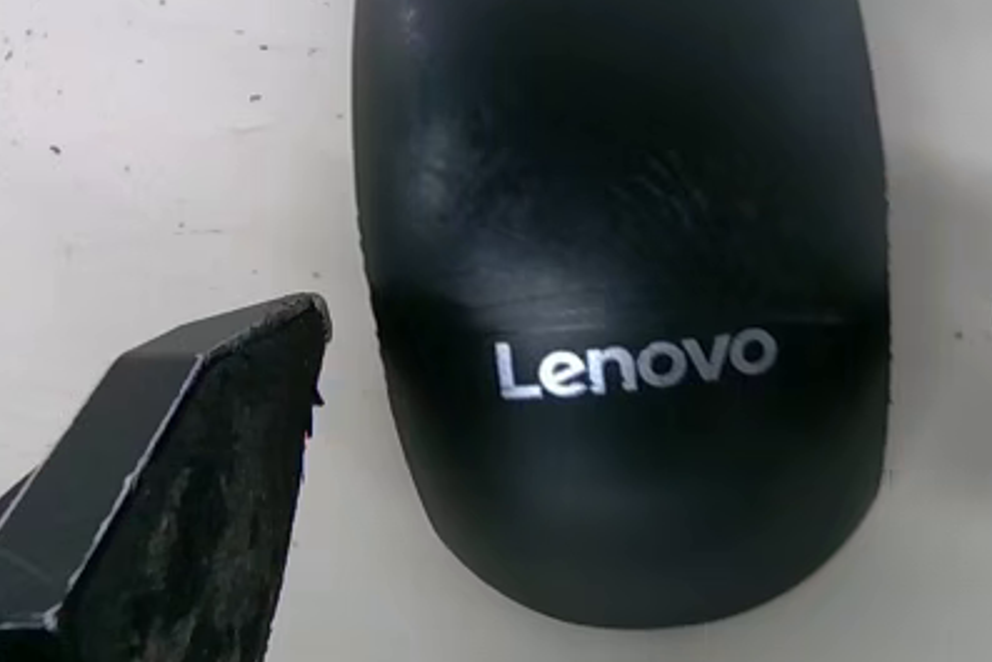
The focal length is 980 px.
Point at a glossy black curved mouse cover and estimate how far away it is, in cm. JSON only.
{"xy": [615, 133], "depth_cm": 9.6}
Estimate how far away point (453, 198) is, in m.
0.098
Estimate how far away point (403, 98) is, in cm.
10.5
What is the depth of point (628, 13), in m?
0.101
